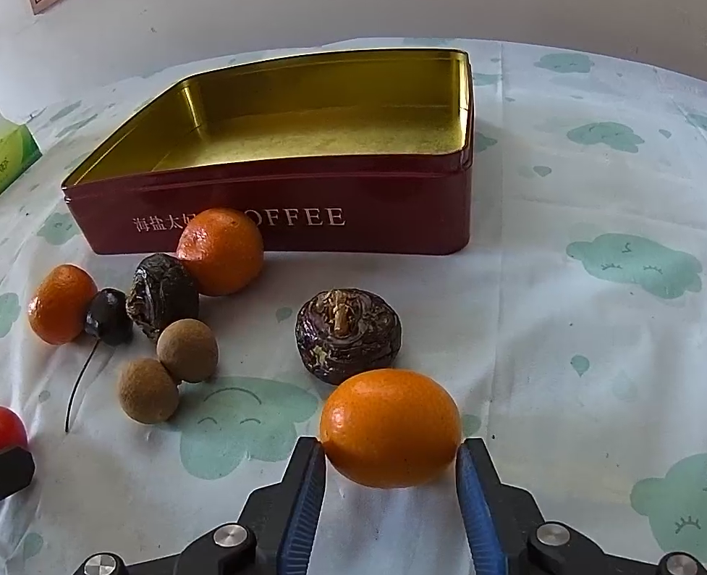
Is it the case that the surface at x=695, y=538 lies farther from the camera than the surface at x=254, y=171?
No.

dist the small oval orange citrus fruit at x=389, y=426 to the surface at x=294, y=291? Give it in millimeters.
Around 104 mm.

